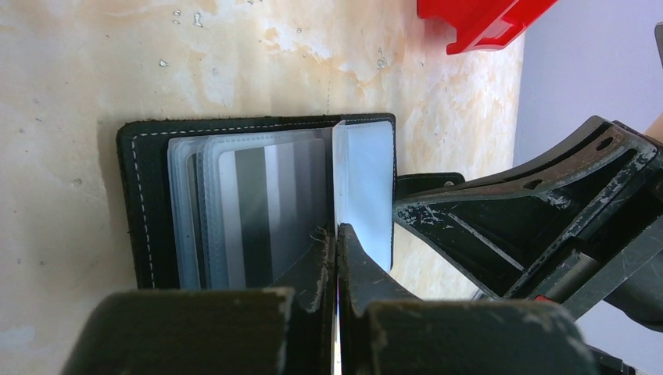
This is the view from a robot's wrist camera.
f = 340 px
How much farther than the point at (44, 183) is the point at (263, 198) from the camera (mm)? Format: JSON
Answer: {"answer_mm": 44}
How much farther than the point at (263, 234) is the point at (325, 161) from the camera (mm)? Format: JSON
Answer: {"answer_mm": 30}
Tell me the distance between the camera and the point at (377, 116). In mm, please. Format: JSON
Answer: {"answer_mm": 193}
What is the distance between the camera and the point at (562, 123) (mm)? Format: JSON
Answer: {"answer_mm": 579}
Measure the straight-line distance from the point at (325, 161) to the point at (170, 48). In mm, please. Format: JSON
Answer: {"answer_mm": 77}
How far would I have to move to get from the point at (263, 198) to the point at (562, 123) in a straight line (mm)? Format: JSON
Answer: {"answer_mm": 628}
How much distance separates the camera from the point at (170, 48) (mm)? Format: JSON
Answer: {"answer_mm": 100}
